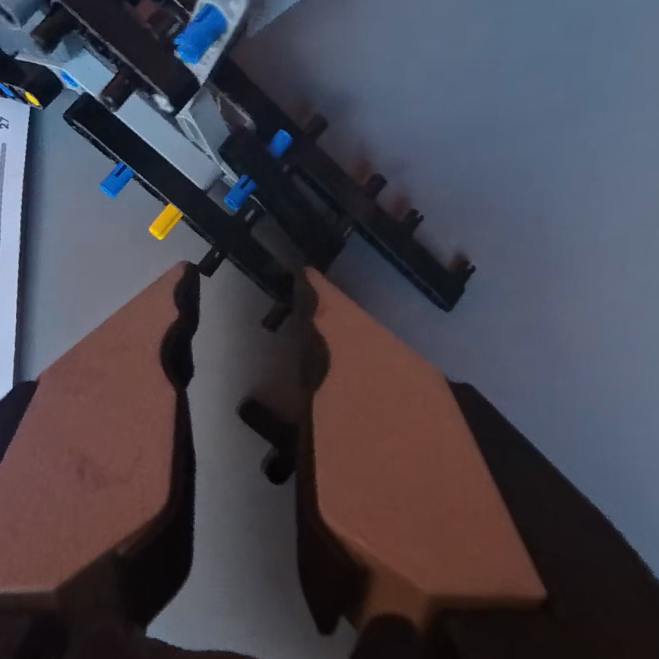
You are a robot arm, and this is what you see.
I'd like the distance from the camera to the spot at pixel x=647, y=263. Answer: 0.209 m
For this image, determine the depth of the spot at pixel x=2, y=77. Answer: 0.135 m
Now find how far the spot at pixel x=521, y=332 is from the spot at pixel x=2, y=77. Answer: 0.169 m
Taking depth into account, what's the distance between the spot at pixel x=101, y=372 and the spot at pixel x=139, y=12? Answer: 0.078 m
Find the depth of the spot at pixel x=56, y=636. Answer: 0.060 m
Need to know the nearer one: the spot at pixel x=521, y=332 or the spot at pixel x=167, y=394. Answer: the spot at pixel x=167, y=394
